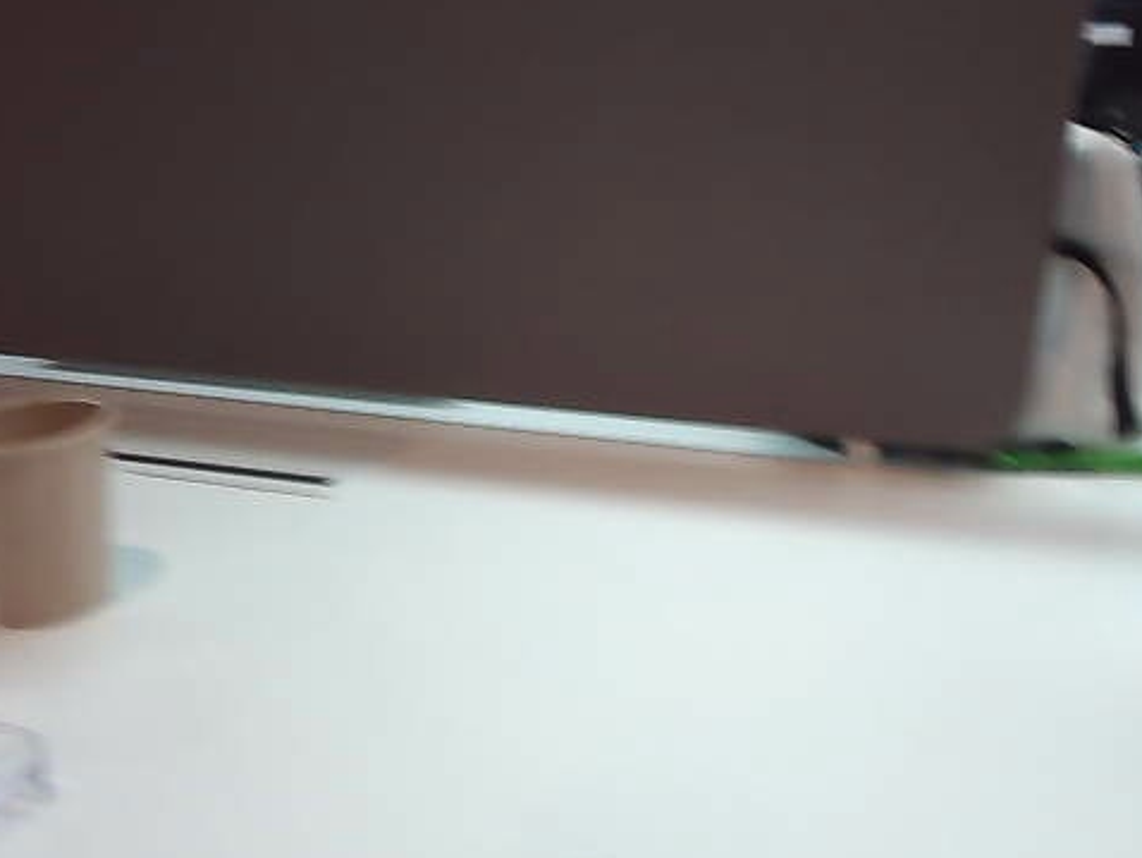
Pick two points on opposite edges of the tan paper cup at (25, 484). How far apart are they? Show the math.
Actual size ≈ 10.9 cm
Edge pixels: (25, 400), (25, 624)
Apparent size = 624 - 400 = 224 px
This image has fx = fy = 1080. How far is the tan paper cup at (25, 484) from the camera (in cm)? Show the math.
Depth = focal length · actual size / apparent size = 1080 · 10.9 / 224 = 52.6 cm
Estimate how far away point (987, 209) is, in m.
0.645
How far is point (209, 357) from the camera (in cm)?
82.3
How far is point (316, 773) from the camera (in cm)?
41.1
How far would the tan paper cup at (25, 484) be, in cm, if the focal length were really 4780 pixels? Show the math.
Depth = focal length · actual size / apparent size = 4780 · 10.9 / 224 = 232.6 cm
